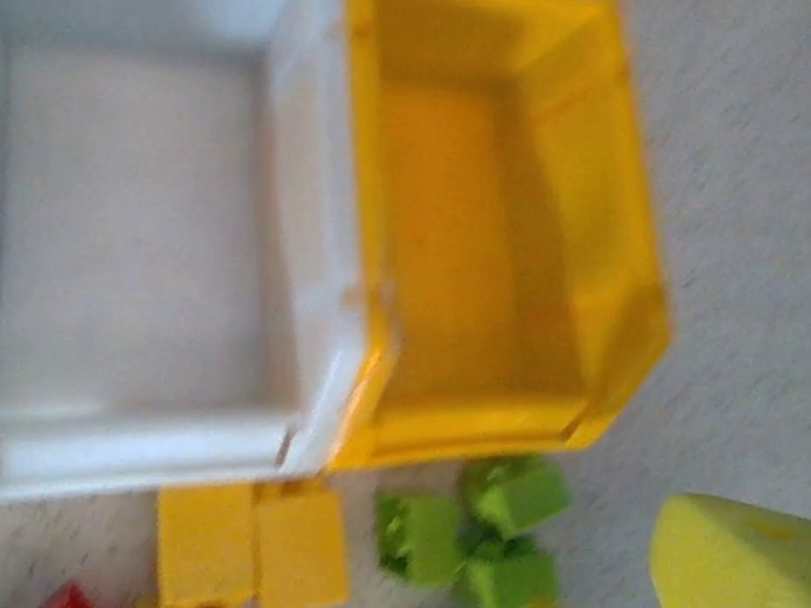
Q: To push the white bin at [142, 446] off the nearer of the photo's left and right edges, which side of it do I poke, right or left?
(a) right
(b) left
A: (a)
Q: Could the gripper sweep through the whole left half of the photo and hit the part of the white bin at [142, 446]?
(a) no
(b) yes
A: (b)
